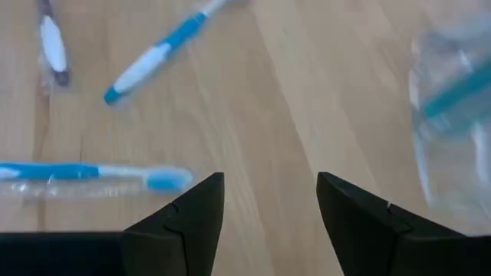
Q1. How far does the hand have to reach forward to get level with the toothbrush @ column 154, row 57 (mm)?
A1. 123 mm

Q2. how far to strafe and how far to raise or lower to aim at the toothbrush @ column 154, row 57
[mm]
A2. left 88 mm, then up 47 mm

